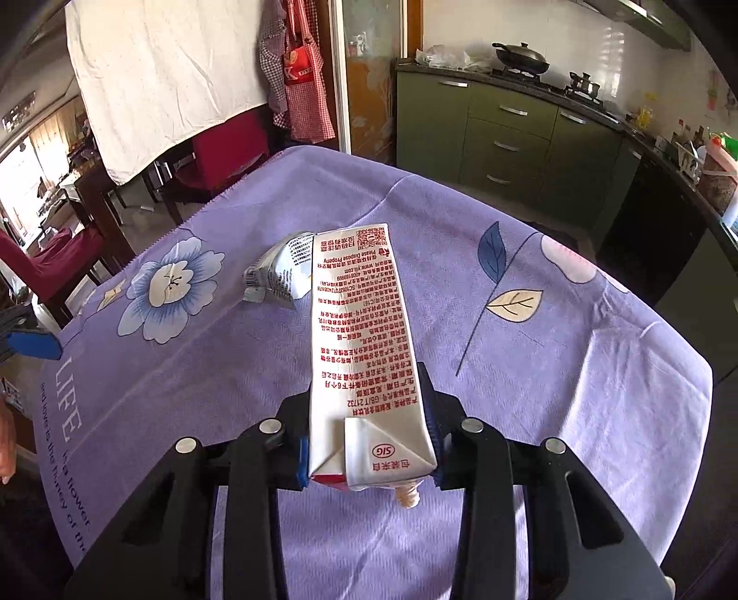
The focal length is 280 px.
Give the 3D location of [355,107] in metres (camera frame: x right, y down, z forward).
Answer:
(-0.042, -0.858, 1.024)

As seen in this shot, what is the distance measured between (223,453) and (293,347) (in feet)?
0.39

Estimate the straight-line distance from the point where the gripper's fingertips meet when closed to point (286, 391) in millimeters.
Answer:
64

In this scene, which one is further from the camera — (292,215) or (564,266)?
(292,215)

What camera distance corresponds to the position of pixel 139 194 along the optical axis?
2.16m

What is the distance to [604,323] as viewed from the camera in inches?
6.61

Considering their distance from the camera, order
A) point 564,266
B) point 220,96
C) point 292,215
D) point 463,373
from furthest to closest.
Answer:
1. point 220,96
2. point 292,215
3. point 564,266
4. point 463,373

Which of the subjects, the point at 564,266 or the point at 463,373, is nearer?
the point at 463,373

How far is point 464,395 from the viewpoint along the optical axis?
0.16 m

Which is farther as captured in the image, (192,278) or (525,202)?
(525,202)

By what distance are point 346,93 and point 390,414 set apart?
1.18 metres

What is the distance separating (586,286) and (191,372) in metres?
0.31

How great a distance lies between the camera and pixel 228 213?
297mm

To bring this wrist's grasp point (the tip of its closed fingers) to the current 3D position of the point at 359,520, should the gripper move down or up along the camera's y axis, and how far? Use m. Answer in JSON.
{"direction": "down", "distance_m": 0.075}

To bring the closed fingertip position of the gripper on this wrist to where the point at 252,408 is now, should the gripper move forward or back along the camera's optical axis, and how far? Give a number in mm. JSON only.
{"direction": "forward", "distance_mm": 29}

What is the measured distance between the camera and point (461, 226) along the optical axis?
0.24 meters

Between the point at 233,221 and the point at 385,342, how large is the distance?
269 millimetres

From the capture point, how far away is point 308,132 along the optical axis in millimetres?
1017

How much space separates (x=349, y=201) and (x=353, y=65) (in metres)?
1.06

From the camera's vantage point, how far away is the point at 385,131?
1385 mm

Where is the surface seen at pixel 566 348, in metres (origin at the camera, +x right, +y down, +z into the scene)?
(0.147, 0.032, 0.169)

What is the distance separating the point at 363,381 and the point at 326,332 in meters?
0.02

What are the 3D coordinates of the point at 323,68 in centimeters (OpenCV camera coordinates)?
(-16.2, -90.3, 79.6)

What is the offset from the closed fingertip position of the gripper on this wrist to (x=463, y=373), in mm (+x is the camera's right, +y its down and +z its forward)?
(60, 6, 38)

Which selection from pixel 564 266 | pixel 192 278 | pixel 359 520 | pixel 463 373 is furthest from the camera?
pixel 192 278

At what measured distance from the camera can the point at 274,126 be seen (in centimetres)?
112.9

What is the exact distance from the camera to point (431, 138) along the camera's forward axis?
4.560 feet
